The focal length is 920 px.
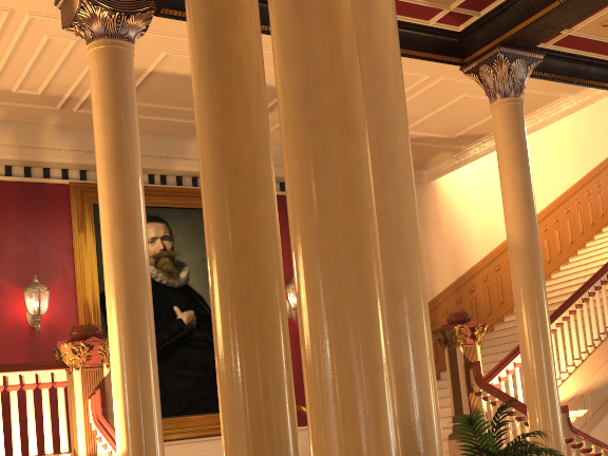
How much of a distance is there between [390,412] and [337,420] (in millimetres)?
214

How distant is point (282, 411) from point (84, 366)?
14.9 ft

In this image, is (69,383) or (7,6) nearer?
(69,383)

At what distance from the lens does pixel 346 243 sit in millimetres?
3525

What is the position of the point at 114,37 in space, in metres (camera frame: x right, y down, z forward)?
(-1.50, -1.49, 7.76)

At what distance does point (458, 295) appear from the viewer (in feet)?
50.5

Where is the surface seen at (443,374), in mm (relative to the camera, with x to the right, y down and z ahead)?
(2319, 2384, 14723)

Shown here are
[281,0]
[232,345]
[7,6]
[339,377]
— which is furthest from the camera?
[7,6]

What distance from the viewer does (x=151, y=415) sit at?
7.13 metres

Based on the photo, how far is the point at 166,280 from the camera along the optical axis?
41.8 ft

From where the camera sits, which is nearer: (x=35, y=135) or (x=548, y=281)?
(x=35, y=135)

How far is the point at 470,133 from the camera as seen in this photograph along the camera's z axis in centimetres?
1389

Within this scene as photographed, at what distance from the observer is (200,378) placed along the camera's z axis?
41.4 ft

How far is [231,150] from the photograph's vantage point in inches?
172

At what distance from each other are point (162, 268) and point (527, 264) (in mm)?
5394

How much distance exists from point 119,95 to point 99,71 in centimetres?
25

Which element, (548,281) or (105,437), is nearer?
(105,437)

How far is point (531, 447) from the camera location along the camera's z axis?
358cm

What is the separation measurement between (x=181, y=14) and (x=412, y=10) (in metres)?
2.35

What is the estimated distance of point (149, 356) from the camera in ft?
23.8

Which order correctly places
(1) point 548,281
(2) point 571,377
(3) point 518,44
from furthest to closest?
1. (1) point 548,281
2. (2) point 571,377
3. (3) point 518,44

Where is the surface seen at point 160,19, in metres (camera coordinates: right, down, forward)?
(-1.40, -2.02, 9.56)

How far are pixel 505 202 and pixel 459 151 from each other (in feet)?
17.0
